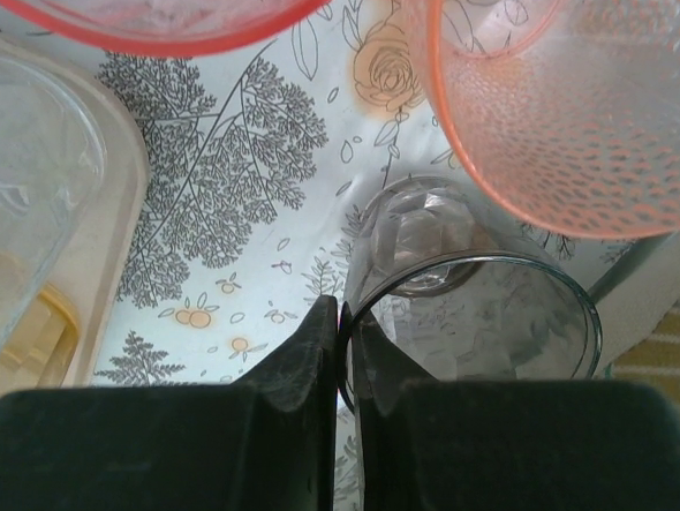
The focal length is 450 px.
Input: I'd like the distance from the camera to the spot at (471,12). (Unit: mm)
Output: Estimated at 148 mm.
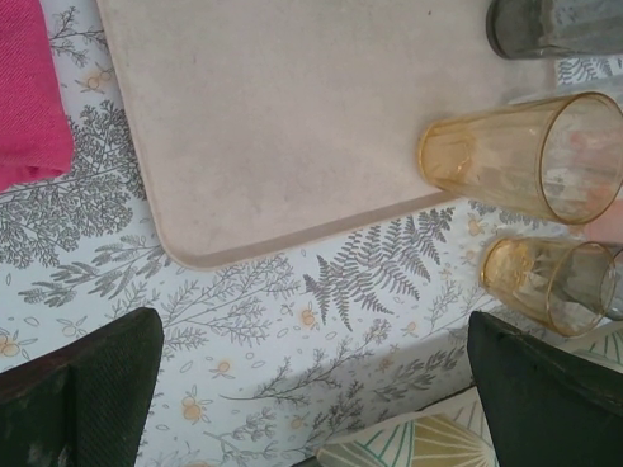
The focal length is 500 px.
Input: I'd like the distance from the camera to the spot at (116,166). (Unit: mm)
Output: Estimated at 332 mm.
